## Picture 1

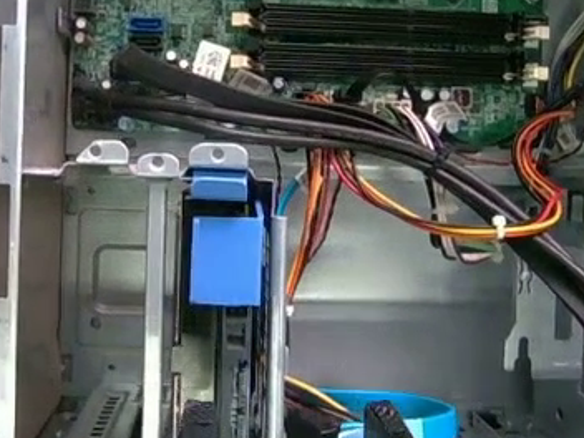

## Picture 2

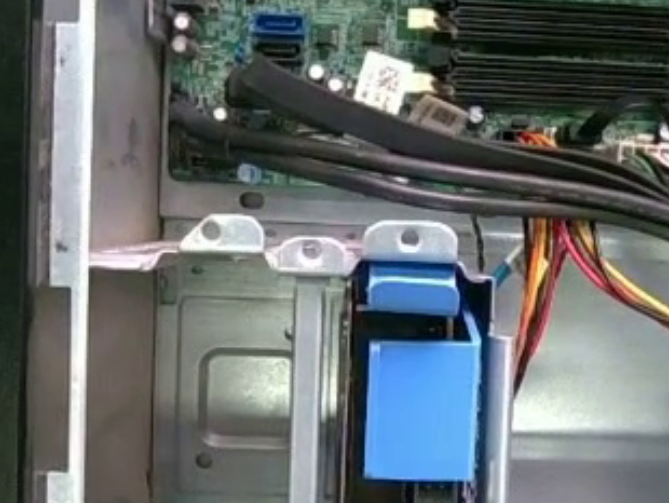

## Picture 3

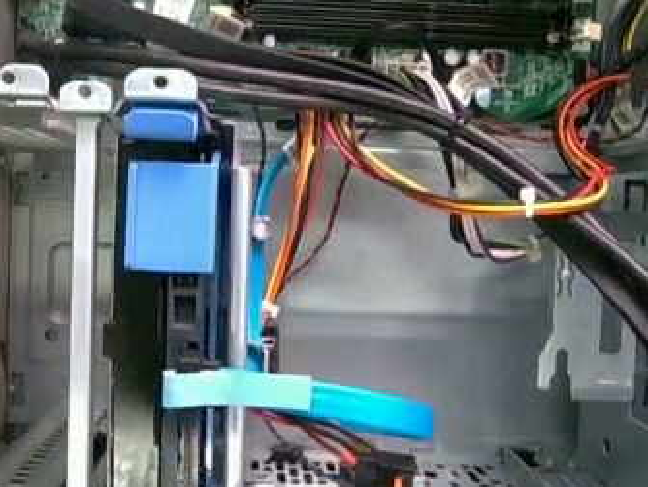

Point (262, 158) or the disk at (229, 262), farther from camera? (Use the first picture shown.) point (262, 158)
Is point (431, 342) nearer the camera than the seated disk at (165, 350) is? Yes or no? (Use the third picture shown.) no
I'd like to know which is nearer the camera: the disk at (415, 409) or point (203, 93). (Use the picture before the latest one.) the disk at (415, 409)
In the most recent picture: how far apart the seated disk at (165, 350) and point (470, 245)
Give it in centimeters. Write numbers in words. fifteen centimetres
